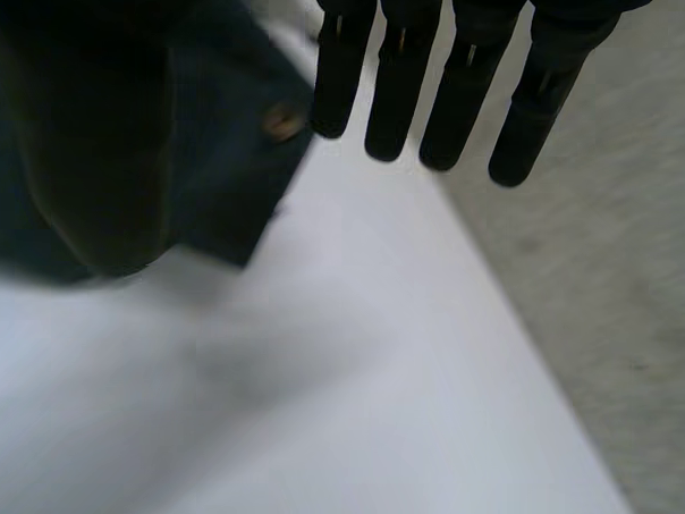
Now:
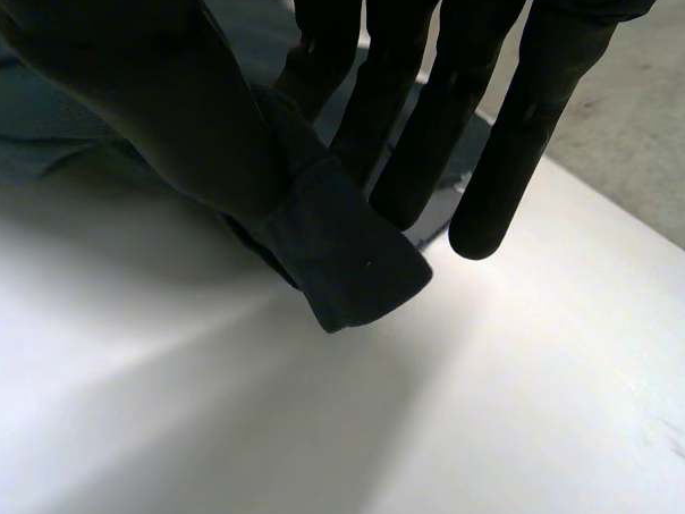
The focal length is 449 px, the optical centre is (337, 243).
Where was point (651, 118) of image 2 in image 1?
[574, 277]
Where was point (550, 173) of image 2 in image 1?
[479, 286]
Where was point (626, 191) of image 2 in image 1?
[535, 324]
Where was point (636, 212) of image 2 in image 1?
[536, 344]
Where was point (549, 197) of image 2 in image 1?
[464, 309]
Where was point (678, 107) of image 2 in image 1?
[595, 278]
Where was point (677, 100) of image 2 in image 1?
[596, 273]
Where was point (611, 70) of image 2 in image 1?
[560, 226]
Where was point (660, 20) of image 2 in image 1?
[607, 207]
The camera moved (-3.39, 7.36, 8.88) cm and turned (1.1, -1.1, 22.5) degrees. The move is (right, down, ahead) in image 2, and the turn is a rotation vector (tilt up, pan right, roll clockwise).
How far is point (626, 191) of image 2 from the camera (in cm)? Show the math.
Match in image 1: (535, 324)
Lens distortion: small
With the camera's turn undone = (535, 324) rotated by (-1.1, 1.1, -22.5) degrees = (563, 249)
Parallax in x = 563 - 626 = -63 px
Pixels from centre = 563 - 337 = 226 px
Depth = (focal length * move right - pixels from centre * move ahead) / parallax = (449 * (-3.39) - 226 * 8.88) / (-63) = (-1522.11 - 2006.88) / (-63) = -3528.99 / (-63) = 56.0 cm
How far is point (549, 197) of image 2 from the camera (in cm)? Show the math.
Match in image 1: (464, 309)
Lens distortion: small
With the camera's turn undone = (464, 309) rotated by (-1.1, 1.1, -22.5) degrees = (491, 262)
Parallax in y = 262 - 197 = 65 px
Pixels from centre = 262 - 243 = 19 px
Depth = (focal length * move down - pixels from centre * move ahead) / parallax = (449 * 7.36 - 19 * 8.88) / 65 = (3304.64 - 168.72) / 65 = 3135.92 / 65 = 48.2 cm
